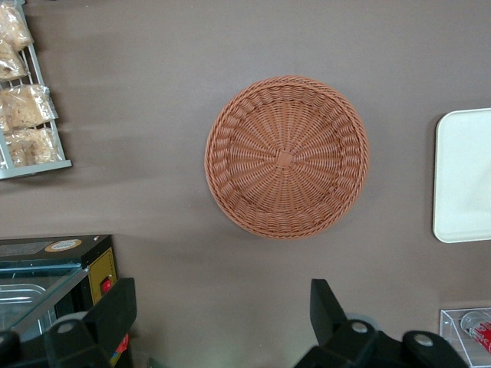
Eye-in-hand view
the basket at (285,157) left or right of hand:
right
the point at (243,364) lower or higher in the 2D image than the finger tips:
lower
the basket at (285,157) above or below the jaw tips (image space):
above
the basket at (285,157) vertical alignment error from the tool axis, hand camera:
1.6 inches up
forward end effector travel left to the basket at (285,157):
16.7 inches
